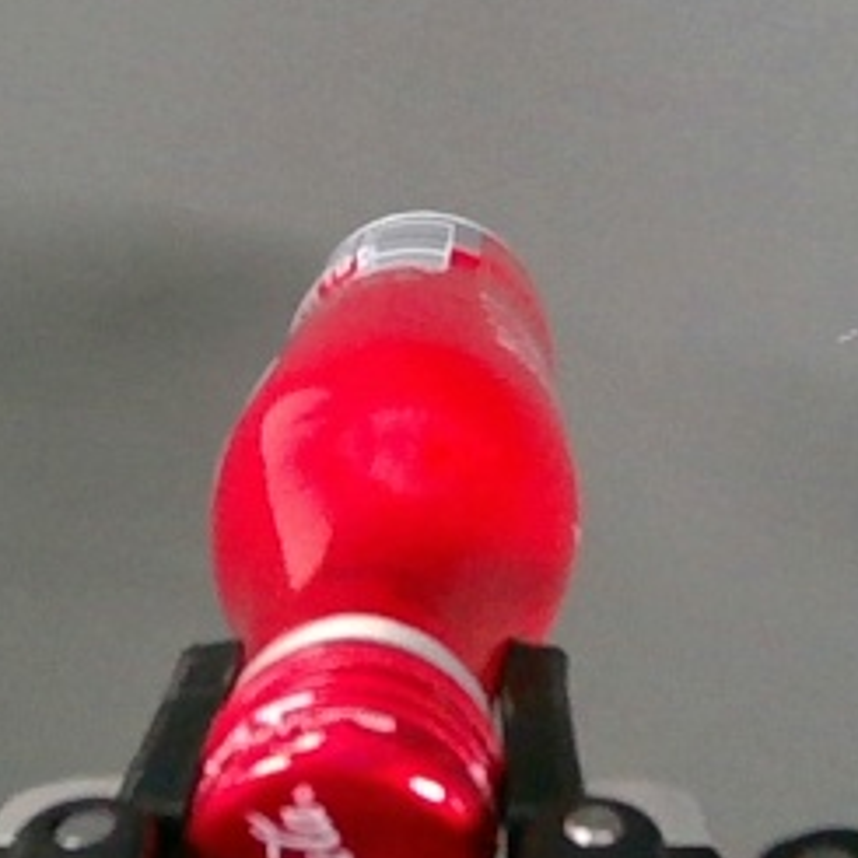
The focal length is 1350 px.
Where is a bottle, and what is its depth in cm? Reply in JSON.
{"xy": [397, 492], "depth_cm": 15.9}
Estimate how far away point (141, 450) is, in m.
0.501
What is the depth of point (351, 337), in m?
0.185
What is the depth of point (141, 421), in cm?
49.9
